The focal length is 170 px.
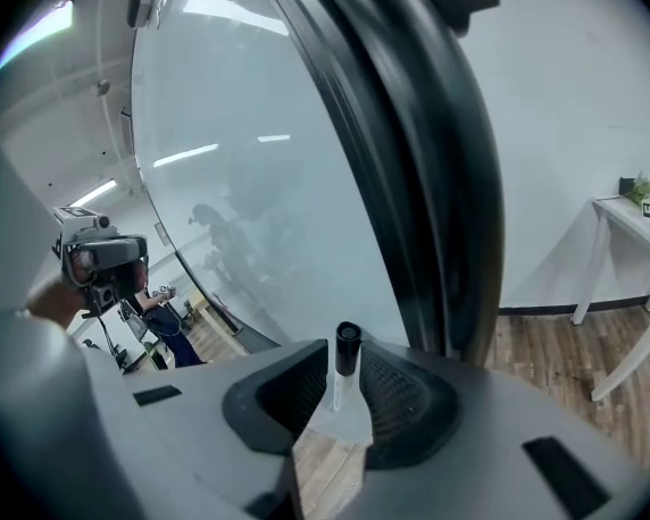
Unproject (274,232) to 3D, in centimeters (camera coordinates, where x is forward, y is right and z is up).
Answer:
(11.8, -3.6, 1.9)

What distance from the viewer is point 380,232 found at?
0.059 m

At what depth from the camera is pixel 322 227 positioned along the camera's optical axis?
7.7cm

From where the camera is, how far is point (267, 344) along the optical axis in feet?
1.164

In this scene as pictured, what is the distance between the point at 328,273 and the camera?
0.303ft

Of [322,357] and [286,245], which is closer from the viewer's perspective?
[322,357]

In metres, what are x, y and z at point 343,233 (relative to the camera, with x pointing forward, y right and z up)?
(0.072, 0.008, 0.011)

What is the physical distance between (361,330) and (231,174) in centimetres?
15.2

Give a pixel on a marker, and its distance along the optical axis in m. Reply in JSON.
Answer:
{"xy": [348, 346], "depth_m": 0.105}

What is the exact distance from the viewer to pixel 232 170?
0.375ft

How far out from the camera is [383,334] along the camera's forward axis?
0.093 metres

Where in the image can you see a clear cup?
(341, 421)

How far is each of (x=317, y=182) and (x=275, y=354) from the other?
84mm

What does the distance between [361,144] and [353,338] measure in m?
0.105

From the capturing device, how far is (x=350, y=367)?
0.114 meters

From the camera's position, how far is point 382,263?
0.067 m

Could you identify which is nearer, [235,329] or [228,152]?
[228,152]

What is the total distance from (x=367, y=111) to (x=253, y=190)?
0.307 ft
